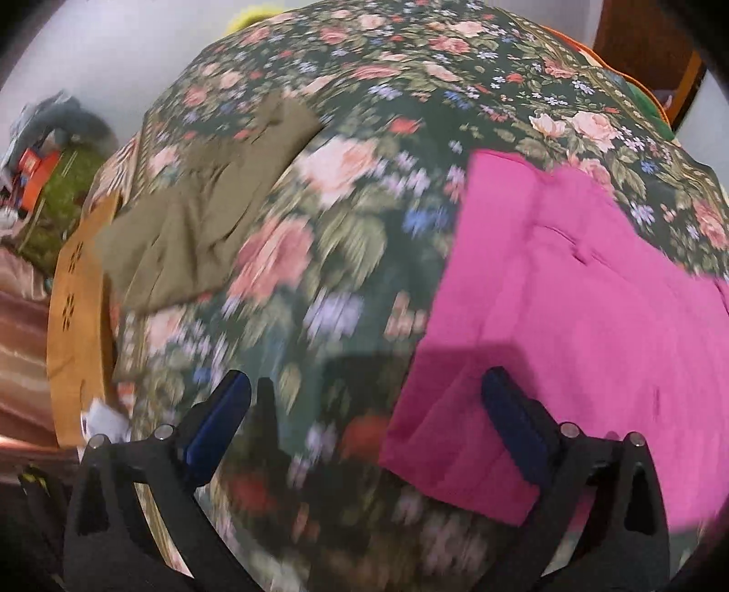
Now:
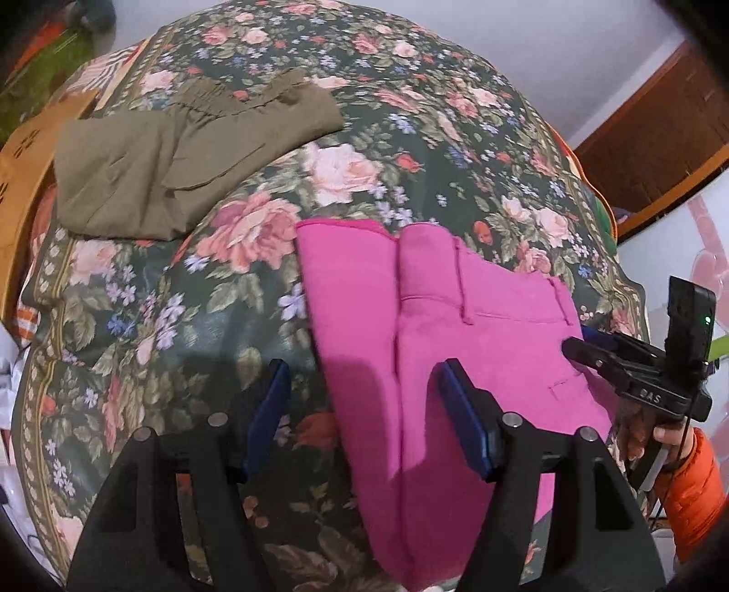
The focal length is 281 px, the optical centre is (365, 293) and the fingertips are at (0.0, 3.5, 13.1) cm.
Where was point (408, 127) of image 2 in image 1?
[392, 92]
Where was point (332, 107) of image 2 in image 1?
[304, 110]
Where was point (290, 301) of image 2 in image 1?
[315, 311]
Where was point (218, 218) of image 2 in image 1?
[241, 259]
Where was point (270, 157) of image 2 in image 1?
[271, 183]
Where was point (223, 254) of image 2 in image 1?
[250, 289]
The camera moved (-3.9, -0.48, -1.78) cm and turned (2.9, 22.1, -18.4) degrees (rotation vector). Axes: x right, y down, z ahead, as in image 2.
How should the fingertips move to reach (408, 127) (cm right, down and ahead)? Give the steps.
In image 1: (392, 92)
Lens distortion: too large to triangulate
Estimated depth: about 21.0 cm
Right of the camera: about 3.6 cm
Down from the camera: about -14.3 cm
Offset = (right, down, depth) - fingertips = (3.6, -14.3, 21.0) - (0.0, 3.5, 13.1) = (3.6, -17.8, 7.9) cm
Is that point where the fingertips would close? no
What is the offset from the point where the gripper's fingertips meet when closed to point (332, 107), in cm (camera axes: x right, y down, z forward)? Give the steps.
In image 1: (304, 110)
Lens distortion: too large to triangulate
Estimated depth: about 17.3 cm
Right of the camera: about -2.4 cm
Down from the camera: about -13.7 cm
Offset = (right, down, depth) - fingertips = (-2.4, -13.7, 17.3) - (0.0, 3.5, 13.1) = (-2.4, -17.2, 4.2) cm
Is that point where the fingertips would close? no
